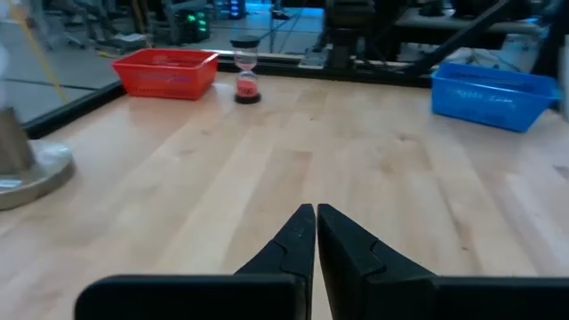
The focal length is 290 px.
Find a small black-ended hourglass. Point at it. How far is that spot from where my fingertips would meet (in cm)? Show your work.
Where the fingertips would meet: pixel (313, 213), depth ~ 11.0 cm
Small black-ended hourglass: pixel (245, 43), depth ~ 42.8 cm
Forward = object depth - fingertip depth = 42.8 - 11.0 = 31.8 cm
Right of the fingertips ~ -7.1 cm
Down from the fingertips ~ -19.8 cm
Distance = sqrt(forward**2 + right**2 + down**2) = sqrt(31.8**2 + (-7.1)**2 + (-19.8)**2) = 38.1 cm
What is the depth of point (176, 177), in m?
0.31
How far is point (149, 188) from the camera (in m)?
0.29
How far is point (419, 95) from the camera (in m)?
0.52
